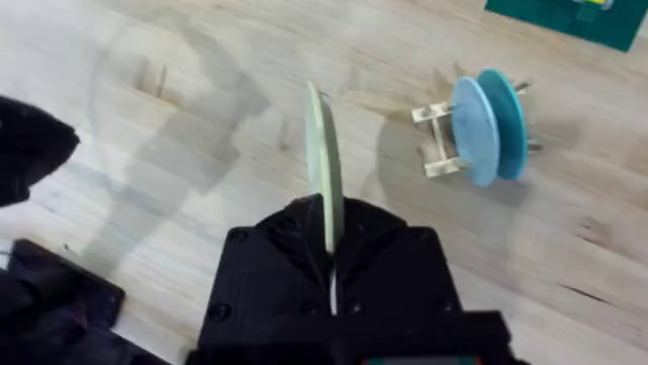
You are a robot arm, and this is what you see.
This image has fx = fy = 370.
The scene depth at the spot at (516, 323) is 45.1 cm.
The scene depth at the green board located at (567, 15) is 41.2 cm.
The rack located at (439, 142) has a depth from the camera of 44.4 cm.
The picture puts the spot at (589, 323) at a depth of 43.5 cm.
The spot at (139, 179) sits 53.7 cm from the camera.
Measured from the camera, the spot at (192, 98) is 51.2 cm away.
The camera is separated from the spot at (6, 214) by 58.6 cm.
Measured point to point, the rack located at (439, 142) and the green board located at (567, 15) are 19.5 cm apart.
